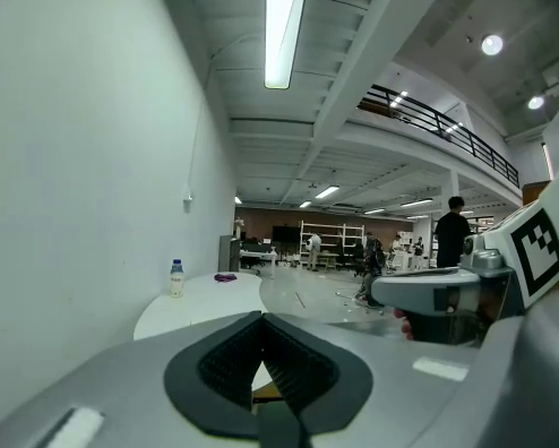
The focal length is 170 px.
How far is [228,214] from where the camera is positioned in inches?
97.41

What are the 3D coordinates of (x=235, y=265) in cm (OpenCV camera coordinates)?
(-70.4, 67.8, 267.2)

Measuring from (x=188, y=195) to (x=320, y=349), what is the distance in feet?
3.72

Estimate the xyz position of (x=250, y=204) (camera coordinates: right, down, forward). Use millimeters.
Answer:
(-865, -605, 5077)

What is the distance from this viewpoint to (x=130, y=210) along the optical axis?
52.2 centimetres

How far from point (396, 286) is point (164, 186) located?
3.195 feet

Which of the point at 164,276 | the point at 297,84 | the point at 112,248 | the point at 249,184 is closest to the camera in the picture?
the point at 112,248

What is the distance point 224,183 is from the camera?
2.09 metres

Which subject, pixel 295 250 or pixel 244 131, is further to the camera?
pixel 295 250

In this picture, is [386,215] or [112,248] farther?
[386,215]

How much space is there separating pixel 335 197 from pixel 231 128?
3618 mm

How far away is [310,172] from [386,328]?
342.1 centimetres

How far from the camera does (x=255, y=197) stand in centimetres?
482.9

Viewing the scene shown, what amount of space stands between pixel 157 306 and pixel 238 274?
31.55 inches

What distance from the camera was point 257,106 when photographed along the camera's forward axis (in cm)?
182.9

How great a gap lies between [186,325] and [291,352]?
660mm

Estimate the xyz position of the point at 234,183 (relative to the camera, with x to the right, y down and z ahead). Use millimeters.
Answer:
(-767, -706, 2857)

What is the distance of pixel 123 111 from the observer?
1.311ft

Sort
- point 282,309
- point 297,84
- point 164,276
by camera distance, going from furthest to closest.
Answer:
point 282,309 → point 297,84 → point 164,276

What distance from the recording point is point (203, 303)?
0.74m

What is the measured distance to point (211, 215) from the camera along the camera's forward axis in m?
1.61

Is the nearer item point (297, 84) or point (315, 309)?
point (297, 84)

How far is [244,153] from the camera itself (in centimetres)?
313.0
